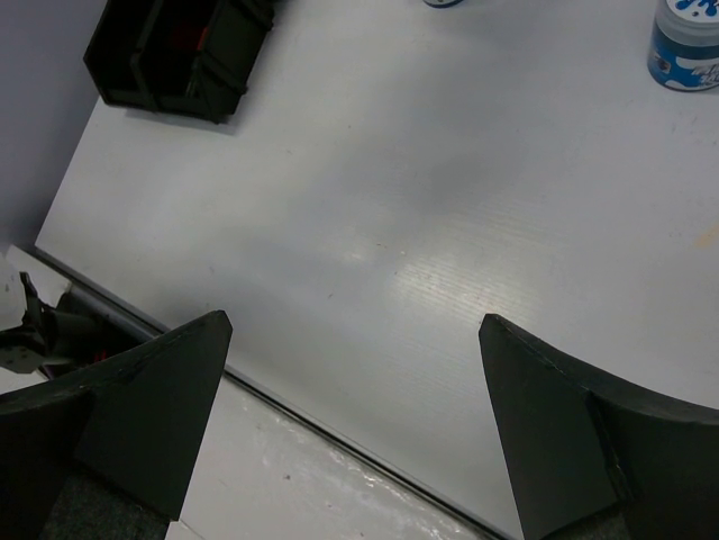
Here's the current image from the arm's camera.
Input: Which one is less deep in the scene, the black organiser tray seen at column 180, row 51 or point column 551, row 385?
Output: Point column 551, row 385
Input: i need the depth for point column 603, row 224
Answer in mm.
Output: 333 mm
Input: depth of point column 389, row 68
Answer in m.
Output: 0.457 m
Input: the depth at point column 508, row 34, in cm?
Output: 40.5 cm
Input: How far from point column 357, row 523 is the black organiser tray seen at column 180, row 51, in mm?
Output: 589 mm
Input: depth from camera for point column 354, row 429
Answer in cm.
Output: 38.5 cm
